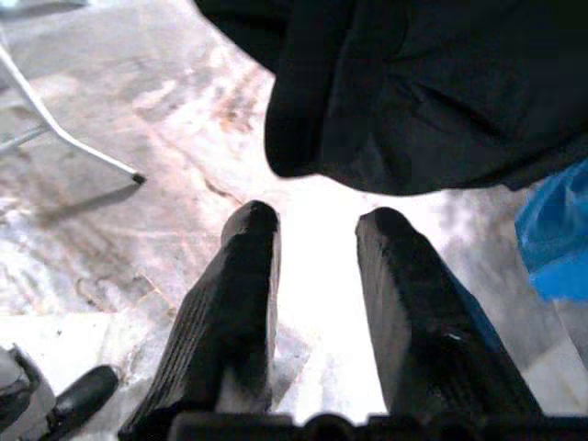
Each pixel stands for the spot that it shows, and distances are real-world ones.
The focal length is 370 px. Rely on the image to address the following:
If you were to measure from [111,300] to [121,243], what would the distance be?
14.3 cm

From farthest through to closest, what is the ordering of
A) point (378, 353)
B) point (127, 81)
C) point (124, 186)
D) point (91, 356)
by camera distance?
point (127, 81)
point (124, 186)
point (91, 356)
point (378, 353)

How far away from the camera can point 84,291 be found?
2.662 ft

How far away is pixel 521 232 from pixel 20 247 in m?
1.178

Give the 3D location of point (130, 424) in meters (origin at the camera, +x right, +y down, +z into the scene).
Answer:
(-0.030, 0.038, 0.068)

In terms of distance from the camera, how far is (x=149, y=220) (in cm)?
92.9

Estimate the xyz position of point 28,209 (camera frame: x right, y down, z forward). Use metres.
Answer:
(-0.652, -0.017, 0.916)

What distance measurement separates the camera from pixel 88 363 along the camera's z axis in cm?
72.9

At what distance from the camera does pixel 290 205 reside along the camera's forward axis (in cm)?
100.8

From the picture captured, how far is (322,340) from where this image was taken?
0.813m

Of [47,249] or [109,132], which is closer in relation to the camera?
[47,249]

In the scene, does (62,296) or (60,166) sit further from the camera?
(60,166)

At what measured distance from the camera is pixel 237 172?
104.9 centimetres

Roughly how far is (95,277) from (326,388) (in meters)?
0.561

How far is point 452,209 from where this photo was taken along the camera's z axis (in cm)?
108.6

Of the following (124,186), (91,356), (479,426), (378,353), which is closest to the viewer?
(479,426)

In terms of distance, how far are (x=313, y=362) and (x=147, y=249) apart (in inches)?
18.26

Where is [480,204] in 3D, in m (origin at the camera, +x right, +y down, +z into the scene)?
(0.562, -0.035, 1.115)

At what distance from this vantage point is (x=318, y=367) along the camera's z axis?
78.1cm

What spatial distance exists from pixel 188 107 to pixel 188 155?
0.207 meters

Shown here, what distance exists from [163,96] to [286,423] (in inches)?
50.46

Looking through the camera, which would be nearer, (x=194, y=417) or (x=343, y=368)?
(x=194, y=417)

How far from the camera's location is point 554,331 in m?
0.918
